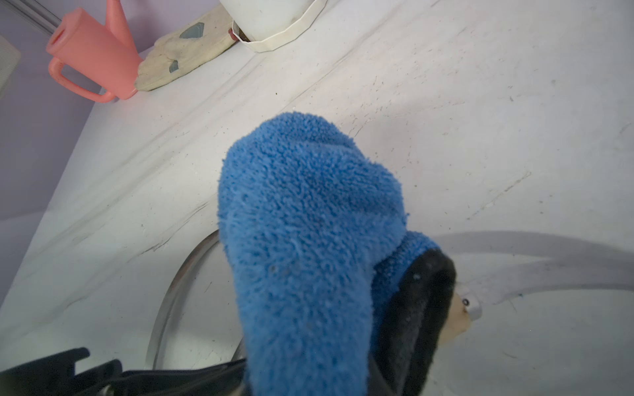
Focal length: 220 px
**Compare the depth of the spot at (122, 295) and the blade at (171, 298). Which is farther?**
Probably the spot at (122, 295).

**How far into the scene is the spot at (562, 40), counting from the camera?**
18.5 centimetres or so.

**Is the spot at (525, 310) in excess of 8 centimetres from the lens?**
yes

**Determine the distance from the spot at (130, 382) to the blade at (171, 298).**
Looks like 14.4 centimetres.

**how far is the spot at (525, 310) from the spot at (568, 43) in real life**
Best guess: 20.3 centimetres.

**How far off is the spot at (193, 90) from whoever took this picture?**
About 38.5 centimetres.

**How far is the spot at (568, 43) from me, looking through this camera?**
It's about 18.2 centimetres away.

